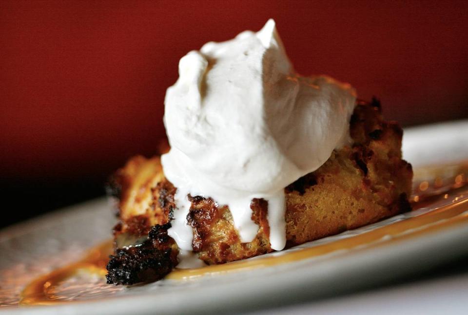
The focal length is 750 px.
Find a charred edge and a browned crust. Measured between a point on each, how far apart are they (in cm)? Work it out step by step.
Charred edge: pixel (139, 265), depth ≈ 24.7 cm
Browned crust: pixel (308, 197), depth ≈ 25.0 cm
Difference across the image ≈ 6.1 cm
Depth difference = 25.0 - 24.7 = 0.3 cm
Distance = √(difference across the image² + depth difference²) = √(6.1² + 0.3²) = 6.1 cm
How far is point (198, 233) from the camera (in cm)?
25.2
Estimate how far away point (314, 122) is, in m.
0.245
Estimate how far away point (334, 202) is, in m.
0.251
